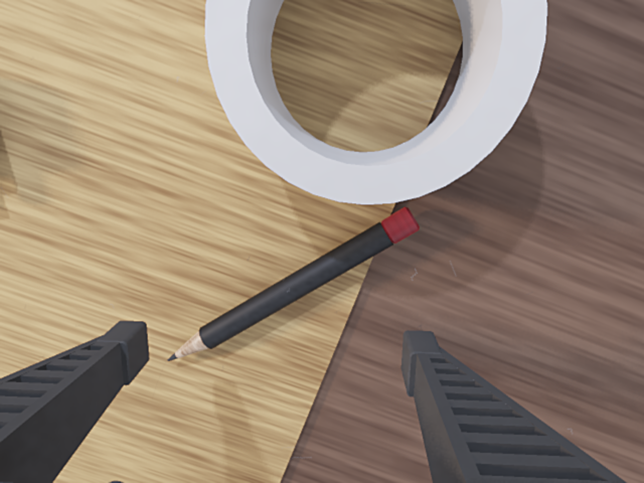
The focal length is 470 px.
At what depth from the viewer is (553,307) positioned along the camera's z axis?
0.213 meters

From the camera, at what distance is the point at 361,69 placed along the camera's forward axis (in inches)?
7.36

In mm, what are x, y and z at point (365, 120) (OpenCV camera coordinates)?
(18, -50, 192)

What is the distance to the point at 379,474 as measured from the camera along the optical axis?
0.243m

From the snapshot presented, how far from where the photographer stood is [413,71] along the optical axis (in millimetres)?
186

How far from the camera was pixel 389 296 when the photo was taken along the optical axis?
21.6 cm

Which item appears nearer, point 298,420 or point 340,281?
point 340,281

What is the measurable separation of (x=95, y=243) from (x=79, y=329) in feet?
0.149

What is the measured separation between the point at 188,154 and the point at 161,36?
0.155 feet

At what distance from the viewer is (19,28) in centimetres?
18.9

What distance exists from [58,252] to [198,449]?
0.120m

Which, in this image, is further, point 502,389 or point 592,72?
point 502,389

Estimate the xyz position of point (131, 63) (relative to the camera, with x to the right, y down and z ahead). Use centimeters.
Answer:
(-7.8, -7.2, 19.1)

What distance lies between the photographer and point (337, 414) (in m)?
0.234

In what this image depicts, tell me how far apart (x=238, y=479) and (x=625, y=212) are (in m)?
0.225

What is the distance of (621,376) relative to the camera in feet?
0.726

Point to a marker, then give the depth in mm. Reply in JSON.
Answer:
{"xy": [302, 282], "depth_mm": 201}
